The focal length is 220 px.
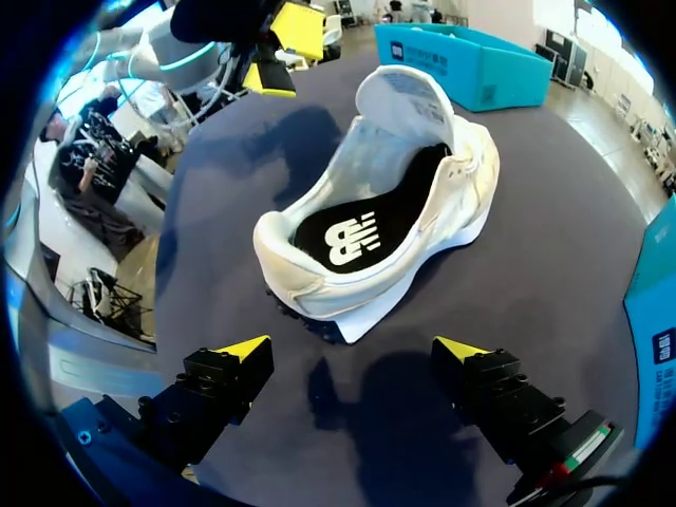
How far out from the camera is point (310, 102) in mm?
399

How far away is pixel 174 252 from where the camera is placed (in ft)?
0.937

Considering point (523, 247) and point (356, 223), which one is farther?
point (523, 247)

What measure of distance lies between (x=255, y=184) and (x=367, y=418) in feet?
1.101

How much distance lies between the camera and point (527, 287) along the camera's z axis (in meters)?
0.175

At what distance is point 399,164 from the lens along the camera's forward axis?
0.543 ft

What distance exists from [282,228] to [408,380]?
0.514 ft

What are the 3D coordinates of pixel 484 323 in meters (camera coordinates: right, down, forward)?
(0.120, 0.059, 0.173)

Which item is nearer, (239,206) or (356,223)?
(356,223)

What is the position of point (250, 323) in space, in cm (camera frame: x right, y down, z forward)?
(-10.9, 6.8, 21.2)

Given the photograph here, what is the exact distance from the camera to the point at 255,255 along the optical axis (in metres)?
0.248

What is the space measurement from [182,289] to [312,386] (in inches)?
9.19

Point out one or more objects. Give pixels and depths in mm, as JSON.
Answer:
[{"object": "black insole", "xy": [350, 226], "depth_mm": 163}]

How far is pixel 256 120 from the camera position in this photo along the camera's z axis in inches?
16.32

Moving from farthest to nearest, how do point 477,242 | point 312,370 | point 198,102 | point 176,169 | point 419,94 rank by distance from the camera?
point 198,102 → point 176,169 → point 477,242 → point 312,370 → point 419,94

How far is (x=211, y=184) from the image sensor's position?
336mm

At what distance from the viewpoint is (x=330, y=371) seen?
18.1 centimetres

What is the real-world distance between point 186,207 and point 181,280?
6.37 inches
